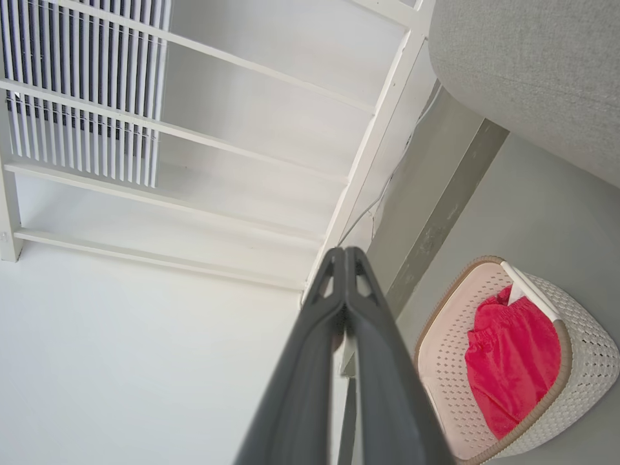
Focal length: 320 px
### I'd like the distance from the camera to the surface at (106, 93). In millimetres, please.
735

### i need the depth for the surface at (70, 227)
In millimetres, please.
933

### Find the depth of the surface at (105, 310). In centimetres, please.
92.0

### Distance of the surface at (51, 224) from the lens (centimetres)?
92.2

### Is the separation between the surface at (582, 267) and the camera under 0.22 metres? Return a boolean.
false

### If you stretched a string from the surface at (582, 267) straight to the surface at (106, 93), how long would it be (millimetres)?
986

